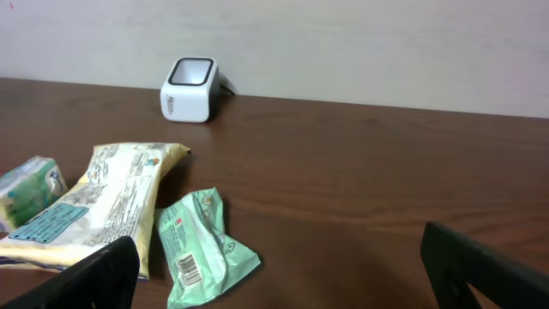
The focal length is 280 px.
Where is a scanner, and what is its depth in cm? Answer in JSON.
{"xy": [190, 88], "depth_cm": 46.5}
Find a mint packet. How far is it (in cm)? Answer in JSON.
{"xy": [197, 249], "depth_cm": 23.6}
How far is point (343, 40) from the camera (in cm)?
50.8
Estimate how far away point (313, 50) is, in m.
0.526
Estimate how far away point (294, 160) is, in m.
0.402
